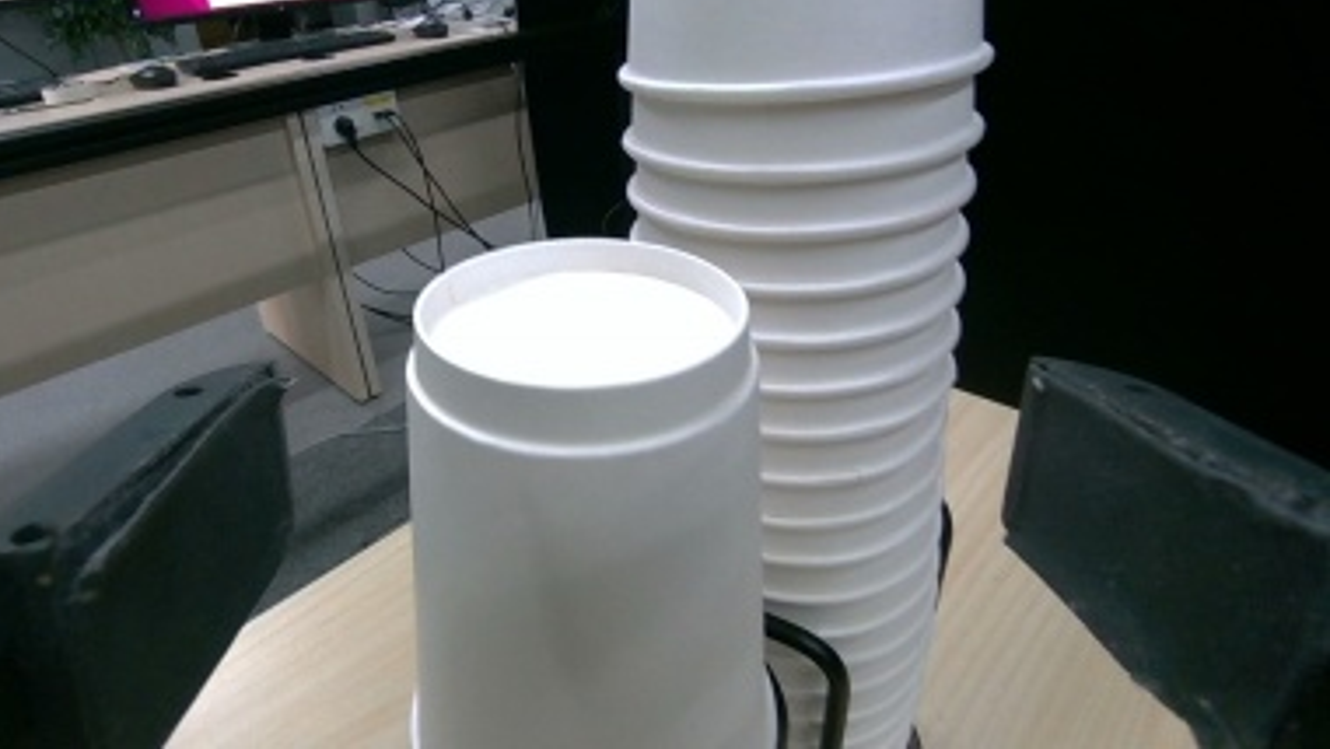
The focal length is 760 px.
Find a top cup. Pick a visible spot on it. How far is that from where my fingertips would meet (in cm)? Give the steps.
Where the fingertips would meet: at (653, 379), depth ≈ 11.4 cm
Top cup: at (582, 488), depth ≈ 11.4 cm
Ahead = object depth − fingertip depth = 11.4 − 11.4 = 0.0 cm
Right of the fingertips ≈ -1.0 cm
Down from the fingertips ≈ 1.6 cm
Distance = √(ahead² + right² + down²) = √(0.0² + (-1.0)² + 1.6²) = 1.9 cm
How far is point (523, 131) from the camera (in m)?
1.848
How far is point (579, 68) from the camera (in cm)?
137.5
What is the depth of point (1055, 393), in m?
0.083
